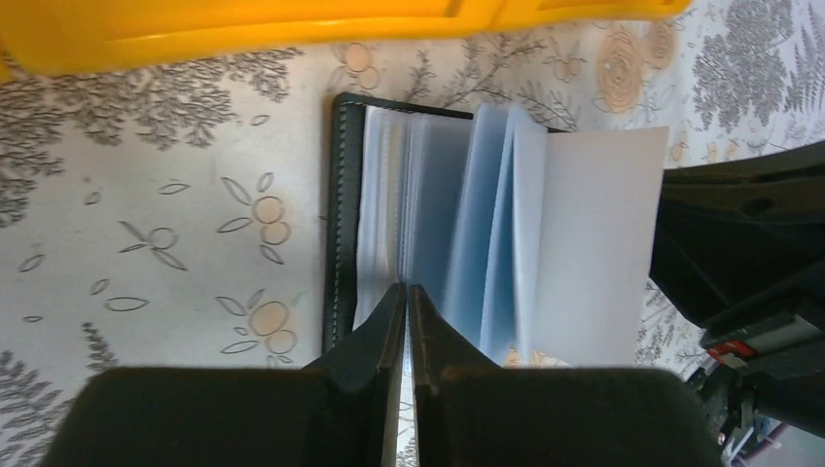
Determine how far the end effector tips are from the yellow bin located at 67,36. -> approx. 11.1 cm
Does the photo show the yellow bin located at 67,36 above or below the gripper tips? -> above
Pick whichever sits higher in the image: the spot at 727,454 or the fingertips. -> the fingertips
